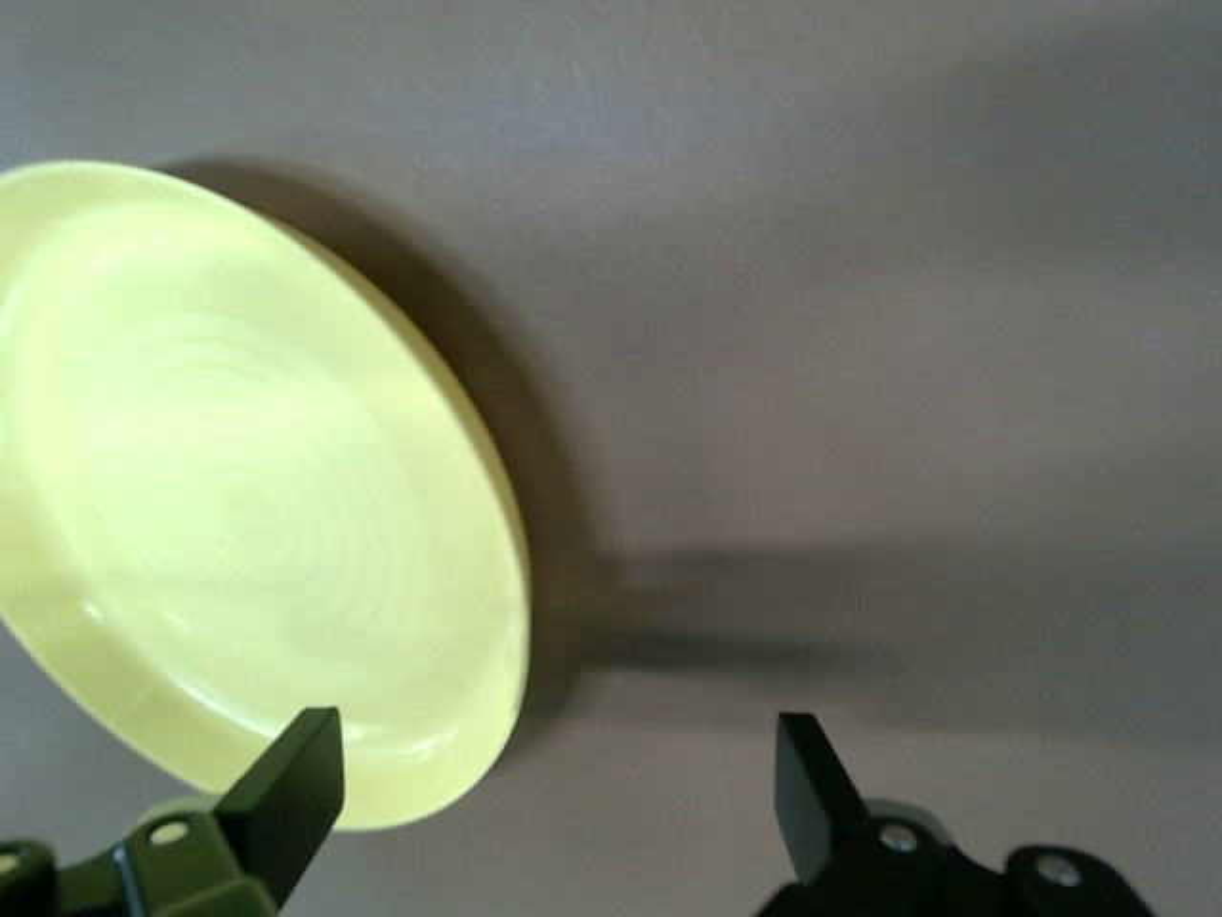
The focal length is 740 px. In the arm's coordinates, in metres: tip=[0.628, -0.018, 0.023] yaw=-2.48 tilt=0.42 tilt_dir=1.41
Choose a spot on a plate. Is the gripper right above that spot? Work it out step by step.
Plate: pixel (230, 516)
Where the gripper would land: (600, 666)
Gap right in the image ≈ -0.101 m
Gap up in the image ≈ 0.030 m
Image right, in the arm's axes = (cos(yaw), sin(yaw)) = (cos(-2.48), sin(-2.48)) = (-0.789, -0.614)
Image up, in the arm's axes = (-sin(yaw), cos(yaw)) = (0.614, -0.789)
Move = gap right * image right + gap up * image up = -0.101 * (-0.789, -0.614) + 0.030 * (0.614, -0.789) = (0.098, 0.038) m
New position = tip + move = (0.628, -0.018) + (0.098, 0.038) = (0.726, 0.020) m
Length of the move = sqrt(0.098^2 + 0.038^2) = 0.105 m
Lined up (within 0.02 m)? 0.105 >= 0.02, so no
